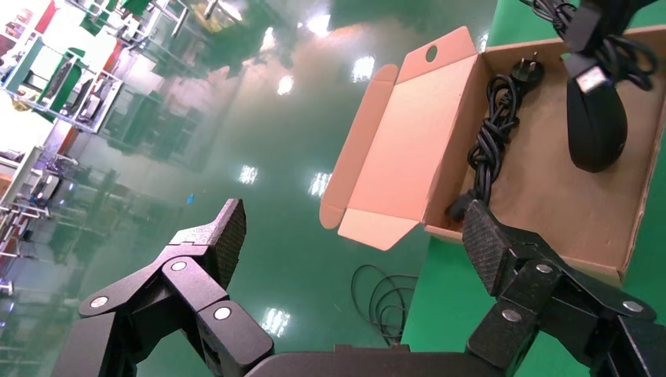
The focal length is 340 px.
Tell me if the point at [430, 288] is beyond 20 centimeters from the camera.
yes

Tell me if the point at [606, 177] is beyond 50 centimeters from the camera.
no

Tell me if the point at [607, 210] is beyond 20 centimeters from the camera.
yes

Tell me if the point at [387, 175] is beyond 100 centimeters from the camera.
no

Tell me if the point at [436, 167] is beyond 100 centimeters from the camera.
no

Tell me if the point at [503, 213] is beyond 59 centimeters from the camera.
no

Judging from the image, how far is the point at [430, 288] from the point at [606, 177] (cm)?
Estimated: 21.3 centimeters.

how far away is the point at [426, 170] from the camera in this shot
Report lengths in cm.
Close to 44.2 centimeters.

